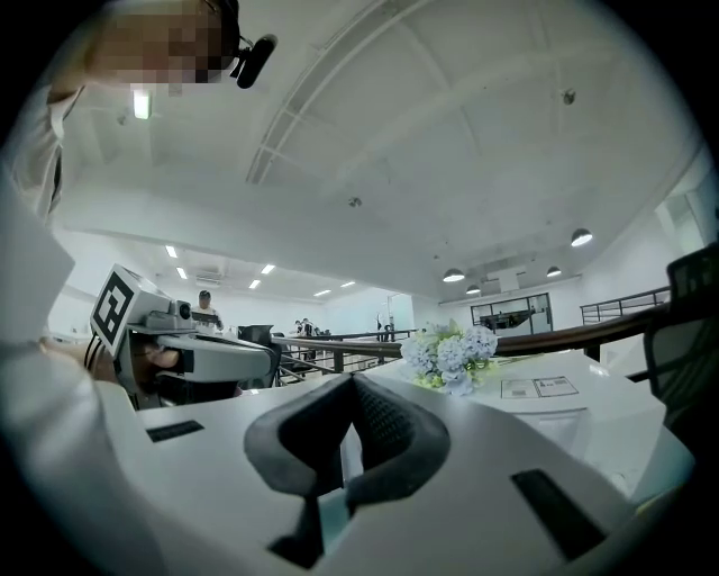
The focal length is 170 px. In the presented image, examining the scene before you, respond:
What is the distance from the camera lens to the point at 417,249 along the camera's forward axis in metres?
4.277

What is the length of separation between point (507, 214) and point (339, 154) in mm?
3724

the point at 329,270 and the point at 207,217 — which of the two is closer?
the point at 207,217

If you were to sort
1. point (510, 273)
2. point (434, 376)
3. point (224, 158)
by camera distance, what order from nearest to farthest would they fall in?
point (434, 376)
point (224, 158)
point (510, 273)

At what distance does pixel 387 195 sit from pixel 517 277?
5021 mm

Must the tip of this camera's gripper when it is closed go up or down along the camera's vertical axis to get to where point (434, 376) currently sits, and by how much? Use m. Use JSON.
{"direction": "down", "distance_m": 0.067}

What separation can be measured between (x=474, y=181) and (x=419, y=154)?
1206 mm

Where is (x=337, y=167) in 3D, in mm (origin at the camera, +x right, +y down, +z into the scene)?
(-322, -1842, 2276)

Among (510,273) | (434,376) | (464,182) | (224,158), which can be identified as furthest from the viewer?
(510,273)

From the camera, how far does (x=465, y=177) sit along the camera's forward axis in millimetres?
2361

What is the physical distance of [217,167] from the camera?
1690mm

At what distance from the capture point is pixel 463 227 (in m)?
3.504

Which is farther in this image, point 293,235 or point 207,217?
point 293,235

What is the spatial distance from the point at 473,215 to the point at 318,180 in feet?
10.610

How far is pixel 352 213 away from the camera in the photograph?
10.502 feet

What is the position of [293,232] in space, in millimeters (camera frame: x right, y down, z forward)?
(-1065, -903, 2617)

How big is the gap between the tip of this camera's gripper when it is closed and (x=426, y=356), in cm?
15.1

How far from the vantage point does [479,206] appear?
9.485 feet

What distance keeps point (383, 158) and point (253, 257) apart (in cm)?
244.8

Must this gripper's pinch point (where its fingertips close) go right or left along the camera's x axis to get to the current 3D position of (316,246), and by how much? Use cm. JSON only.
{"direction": "left", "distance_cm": 73.6}

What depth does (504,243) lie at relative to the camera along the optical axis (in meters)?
3.830

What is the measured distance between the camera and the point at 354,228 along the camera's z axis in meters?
3.272

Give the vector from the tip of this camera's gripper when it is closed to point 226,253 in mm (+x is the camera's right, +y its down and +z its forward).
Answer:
(-1840, -523, 1894)

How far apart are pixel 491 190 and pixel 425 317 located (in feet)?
13.484

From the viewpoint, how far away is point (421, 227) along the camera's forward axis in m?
3.589

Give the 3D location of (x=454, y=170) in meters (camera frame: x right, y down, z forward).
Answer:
(1.595, -1.946, 2.279)

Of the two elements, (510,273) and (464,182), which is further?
(510,273)
